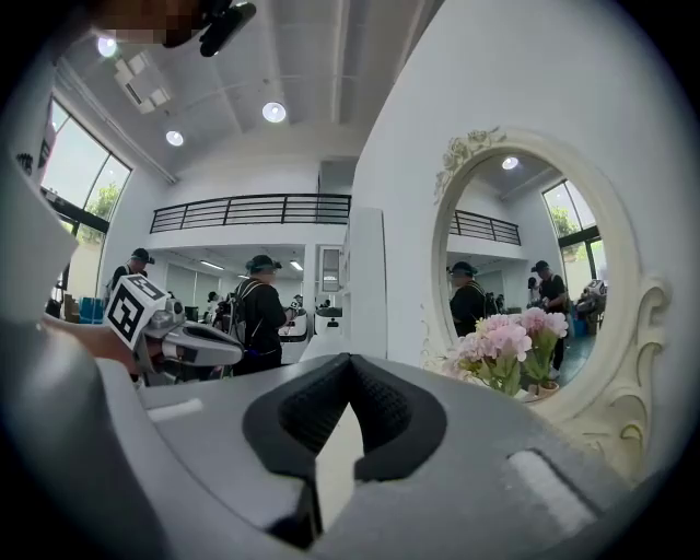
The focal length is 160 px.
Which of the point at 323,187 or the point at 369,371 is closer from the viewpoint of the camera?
the point at 369,371

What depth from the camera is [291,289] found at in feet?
14.874

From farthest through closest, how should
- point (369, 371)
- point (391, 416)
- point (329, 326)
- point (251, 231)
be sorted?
point (251, 231) > point (329, 326) > point (369, 371) > point (391, 416)

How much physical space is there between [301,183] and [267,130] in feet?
6.976

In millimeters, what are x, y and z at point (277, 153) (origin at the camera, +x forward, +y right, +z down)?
(3567, -1934, -3232)

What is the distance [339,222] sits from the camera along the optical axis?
11.651ft

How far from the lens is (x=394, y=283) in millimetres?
966

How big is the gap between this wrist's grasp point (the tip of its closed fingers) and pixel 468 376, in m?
0.233

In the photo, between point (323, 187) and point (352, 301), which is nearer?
point (352, 301)

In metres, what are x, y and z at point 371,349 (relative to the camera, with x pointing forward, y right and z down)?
(1.067, 0.141, 0.500)

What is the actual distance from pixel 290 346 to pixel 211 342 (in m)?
2.475

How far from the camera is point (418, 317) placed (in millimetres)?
630

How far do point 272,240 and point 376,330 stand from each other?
3.097 m

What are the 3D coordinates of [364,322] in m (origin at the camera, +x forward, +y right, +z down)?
(1.091, 0.095, 0.311)

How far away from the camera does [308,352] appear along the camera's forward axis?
1.262 m

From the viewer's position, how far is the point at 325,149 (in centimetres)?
371.2

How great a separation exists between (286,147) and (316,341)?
15.598ft

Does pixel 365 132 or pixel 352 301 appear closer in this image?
pixel 352 301

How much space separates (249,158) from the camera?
349.8 centimetres

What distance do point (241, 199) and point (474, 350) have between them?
15.554 feet

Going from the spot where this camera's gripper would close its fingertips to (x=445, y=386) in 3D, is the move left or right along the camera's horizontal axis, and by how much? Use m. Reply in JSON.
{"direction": "right", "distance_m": 0.046}

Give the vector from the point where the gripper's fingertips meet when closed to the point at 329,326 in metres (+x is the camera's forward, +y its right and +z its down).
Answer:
(2.222, -0.296, 0.679)

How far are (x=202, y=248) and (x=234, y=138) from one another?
333.9cm

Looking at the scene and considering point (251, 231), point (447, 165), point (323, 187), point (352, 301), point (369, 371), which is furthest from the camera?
point (323, 187)

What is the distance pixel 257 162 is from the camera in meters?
3.560

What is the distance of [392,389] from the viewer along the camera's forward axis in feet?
0.203

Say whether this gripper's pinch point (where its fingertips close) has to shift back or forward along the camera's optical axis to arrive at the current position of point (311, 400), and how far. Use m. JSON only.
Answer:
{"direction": "back", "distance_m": 0.044}
